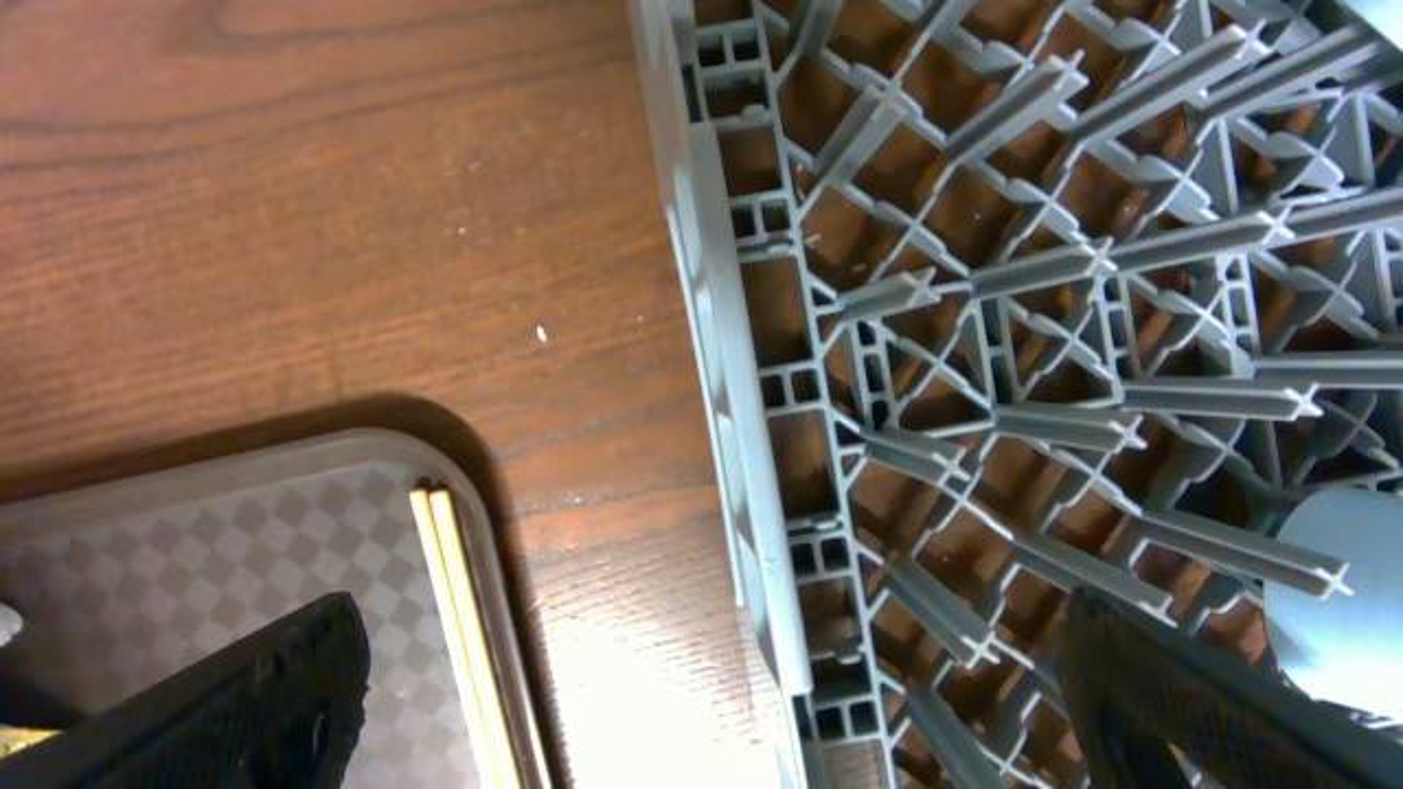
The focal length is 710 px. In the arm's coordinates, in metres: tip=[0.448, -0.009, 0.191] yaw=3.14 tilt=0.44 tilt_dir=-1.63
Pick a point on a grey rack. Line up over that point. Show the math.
Grey rack: pixel (1123, 336)
Where the gripper would land: (683, 483)
Error right in the picture ~ 0.175 m
Error up in the picture ~ 0.060 m
Picture right, in the arm's axes = (cos(yaw), sin(yaw)) = (cos(3.14), sin(3.14)) = (-1.000, 0.002)
Picture up, in the arm's axes = (-sin(yaw), cos(yaw)) = (-0.002, -1.000)
Move = error right * picture right + error up * picture up = 0.175 * (-1.000, 0.002) + 0.060 * (-0.002, -1.000) = (-0.175, -0.060) m
Goal = tip + move = (0.448, -0.009) + (-0.175, -0.060) = (0.273, -0.069) m
Length of the move = sqrt((-0.175)**2 + (-0.060)**2) = 0.185 m
Already lined up (within 0.02 m)? 0.185 >= 0.02, so no
